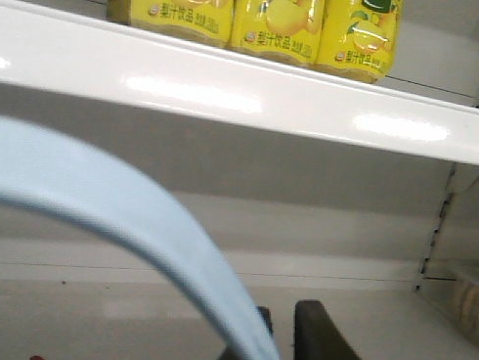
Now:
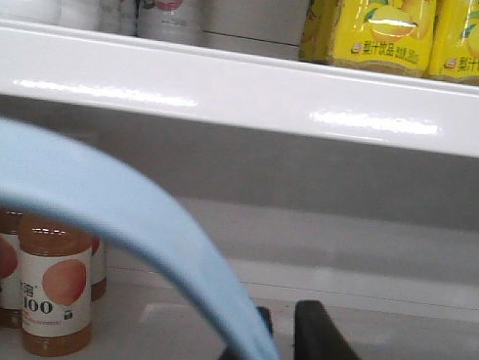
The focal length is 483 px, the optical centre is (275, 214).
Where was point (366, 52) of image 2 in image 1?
[164, 15]
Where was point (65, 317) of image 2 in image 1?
out of view
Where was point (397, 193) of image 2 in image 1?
[226, 167]
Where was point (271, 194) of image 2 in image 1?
hidden
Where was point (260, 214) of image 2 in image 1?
hidden
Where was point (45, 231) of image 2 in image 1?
out of view
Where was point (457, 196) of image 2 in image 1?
[282, 170]
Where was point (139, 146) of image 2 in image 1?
out of view
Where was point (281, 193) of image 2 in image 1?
hidden
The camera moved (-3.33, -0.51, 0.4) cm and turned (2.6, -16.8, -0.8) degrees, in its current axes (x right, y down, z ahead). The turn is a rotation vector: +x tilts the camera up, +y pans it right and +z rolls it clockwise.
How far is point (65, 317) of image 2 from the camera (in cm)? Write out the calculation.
In image 1: out of view, so can't triangulate
Depth: about 46.6 cm
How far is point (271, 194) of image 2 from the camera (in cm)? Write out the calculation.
In image 1: hidden, so can't triangulate
Depth: about 60.7 cm
